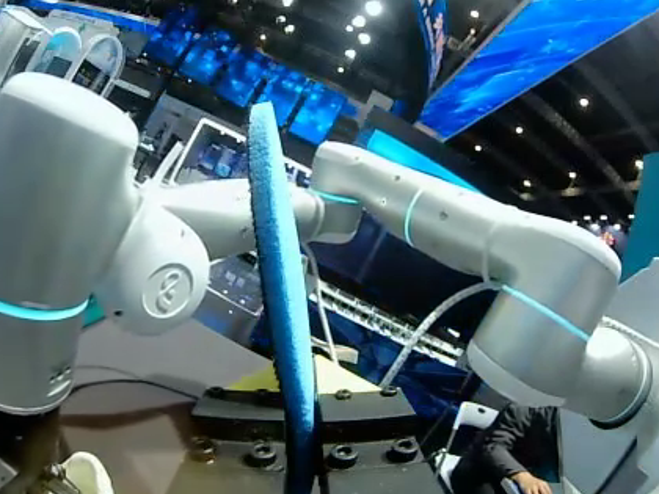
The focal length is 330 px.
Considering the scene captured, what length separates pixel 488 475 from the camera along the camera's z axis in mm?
952

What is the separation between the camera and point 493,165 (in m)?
6.509

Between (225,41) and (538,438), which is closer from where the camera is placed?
(538,438)

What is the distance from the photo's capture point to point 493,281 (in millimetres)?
332

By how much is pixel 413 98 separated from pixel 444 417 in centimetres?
566.0

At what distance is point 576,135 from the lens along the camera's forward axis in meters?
4.372

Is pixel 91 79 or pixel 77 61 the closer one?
pixel 77 61

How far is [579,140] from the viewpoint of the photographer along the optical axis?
14.506ft

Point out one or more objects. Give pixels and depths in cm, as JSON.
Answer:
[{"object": "insole", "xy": [283, 319], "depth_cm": 7.9}]

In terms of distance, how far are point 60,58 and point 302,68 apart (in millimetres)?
4925

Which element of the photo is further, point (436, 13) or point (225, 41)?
point (225, 41)

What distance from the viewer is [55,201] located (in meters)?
0.111

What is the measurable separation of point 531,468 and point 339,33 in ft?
20.908

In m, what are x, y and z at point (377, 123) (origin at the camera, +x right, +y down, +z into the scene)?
(0.343, -0.875, 2.225)

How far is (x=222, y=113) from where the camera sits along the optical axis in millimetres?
6192

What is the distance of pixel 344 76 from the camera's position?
638.4 cm

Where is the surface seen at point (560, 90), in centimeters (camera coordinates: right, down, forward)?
(362.1, -238.4, 379.6)

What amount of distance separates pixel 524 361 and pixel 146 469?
505mm
